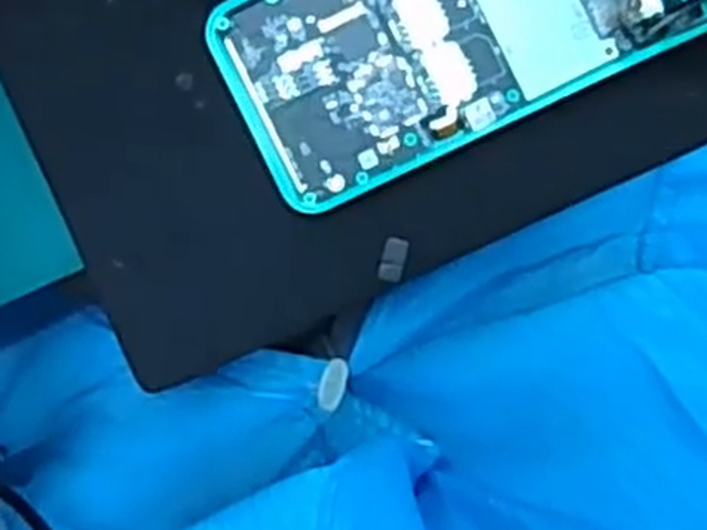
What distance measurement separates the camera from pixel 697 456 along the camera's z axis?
0.854 feet

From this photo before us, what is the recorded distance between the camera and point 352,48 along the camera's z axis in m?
0.338

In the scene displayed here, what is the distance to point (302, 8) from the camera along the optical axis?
33.5cm

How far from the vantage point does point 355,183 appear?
0.339 meters

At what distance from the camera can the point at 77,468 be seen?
0.513 m

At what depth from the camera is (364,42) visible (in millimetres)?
338

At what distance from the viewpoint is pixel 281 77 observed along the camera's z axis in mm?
336

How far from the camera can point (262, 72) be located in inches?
13.23
